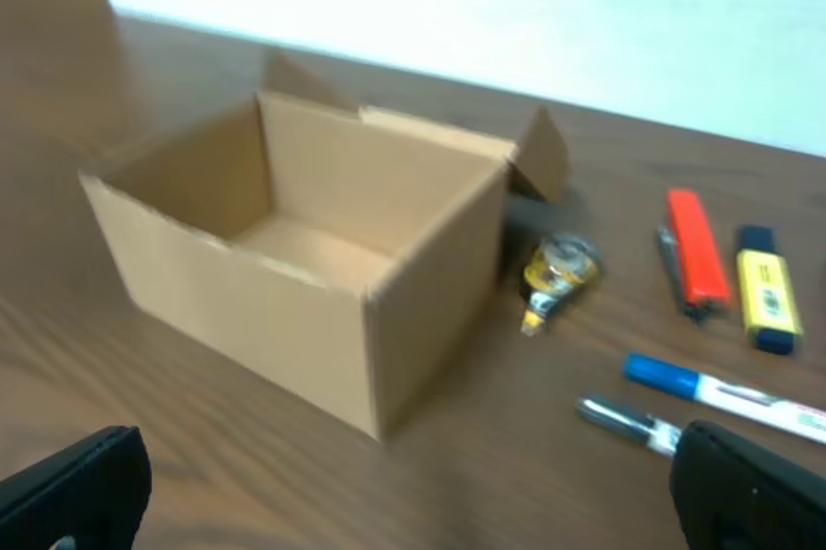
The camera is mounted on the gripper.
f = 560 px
The lateral shift required before the jaws line up with the yellow marker seen at (771, 316) is 21.9 centimetres right.
I need to move sideways to line up with the blue-capped whiteboard marker seen at (775, 411), and the move is 18.8 centimetres right.
Measured along the approach axis, the fingertips are short of the yellow marker seen at (771, 316) by 21.9 centimetres.
